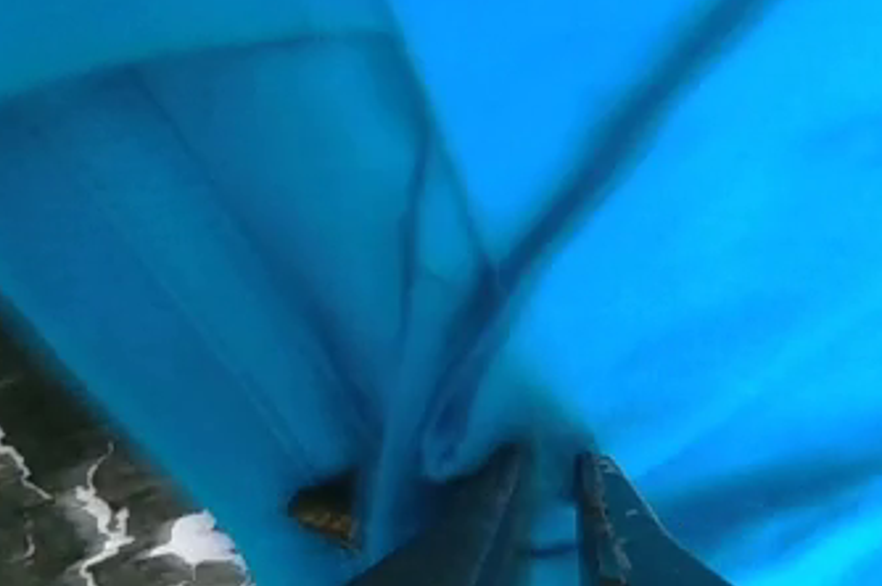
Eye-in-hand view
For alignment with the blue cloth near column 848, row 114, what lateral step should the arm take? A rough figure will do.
4 cm right
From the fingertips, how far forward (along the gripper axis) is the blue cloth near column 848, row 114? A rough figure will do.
approximately 3 cm
